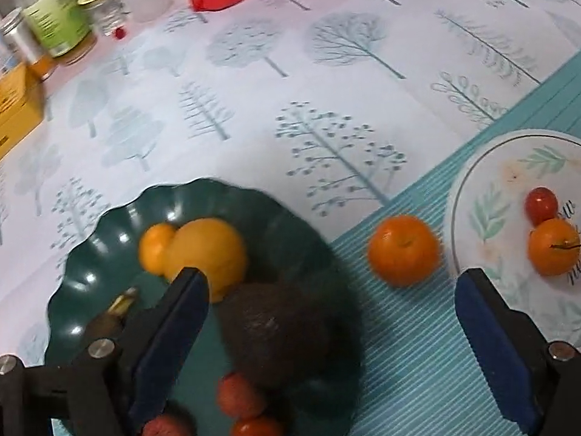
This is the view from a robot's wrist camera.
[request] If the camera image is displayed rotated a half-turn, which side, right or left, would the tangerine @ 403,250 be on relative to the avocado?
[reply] Left
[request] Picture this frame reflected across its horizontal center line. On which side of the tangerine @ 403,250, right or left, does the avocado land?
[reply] Left
